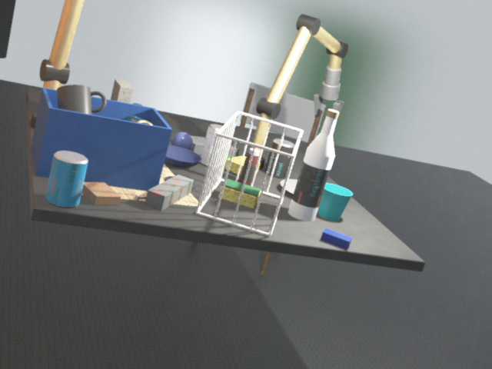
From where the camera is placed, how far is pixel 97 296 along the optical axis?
298.0 cm

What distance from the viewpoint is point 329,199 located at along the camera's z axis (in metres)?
1.992

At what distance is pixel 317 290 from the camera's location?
11.926 ft

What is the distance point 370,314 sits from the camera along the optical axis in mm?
3541

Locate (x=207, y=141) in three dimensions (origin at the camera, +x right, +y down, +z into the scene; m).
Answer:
(-0.114, -0.128, 2.173)

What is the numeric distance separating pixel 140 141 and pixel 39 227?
1.873 meters

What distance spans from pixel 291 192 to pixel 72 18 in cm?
78.2

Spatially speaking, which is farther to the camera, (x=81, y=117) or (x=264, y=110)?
(x=264, y=110)

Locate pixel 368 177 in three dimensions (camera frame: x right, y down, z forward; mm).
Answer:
(1056, -56, 6233)

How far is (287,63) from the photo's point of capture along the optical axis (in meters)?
2.269

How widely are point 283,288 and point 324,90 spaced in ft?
4.204

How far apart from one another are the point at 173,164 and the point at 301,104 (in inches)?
72.77

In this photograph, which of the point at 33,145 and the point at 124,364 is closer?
the point at 33,145

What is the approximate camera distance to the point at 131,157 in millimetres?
1785

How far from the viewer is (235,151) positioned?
2357 mm

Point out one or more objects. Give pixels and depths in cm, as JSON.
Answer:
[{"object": "box", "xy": [168, 192], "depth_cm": 174.4}, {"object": "mug", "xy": [78, 98], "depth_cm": 174.1}]

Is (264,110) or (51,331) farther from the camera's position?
(51,331)

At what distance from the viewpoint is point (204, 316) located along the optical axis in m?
3.065
